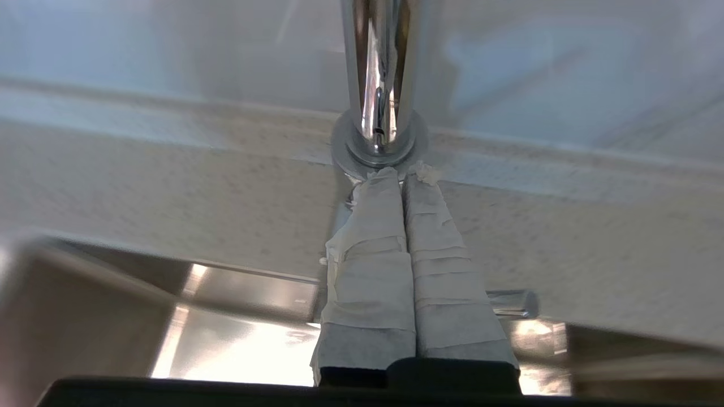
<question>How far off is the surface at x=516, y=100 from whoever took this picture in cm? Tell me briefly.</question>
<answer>Roughly 20.9 cm from the viewpoint.</answer>
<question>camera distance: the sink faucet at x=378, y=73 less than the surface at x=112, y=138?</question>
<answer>yep</answer>
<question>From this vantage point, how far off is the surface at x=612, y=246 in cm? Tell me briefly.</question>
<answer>26.6 cm, roughly.</answer>
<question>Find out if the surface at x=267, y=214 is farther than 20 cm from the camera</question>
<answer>yep</answer>
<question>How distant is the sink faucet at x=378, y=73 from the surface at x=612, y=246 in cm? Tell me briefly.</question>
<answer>approx 24.6 cm</answer>
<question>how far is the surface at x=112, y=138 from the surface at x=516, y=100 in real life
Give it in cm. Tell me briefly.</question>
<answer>Looks like 31.5 cm.</answer>
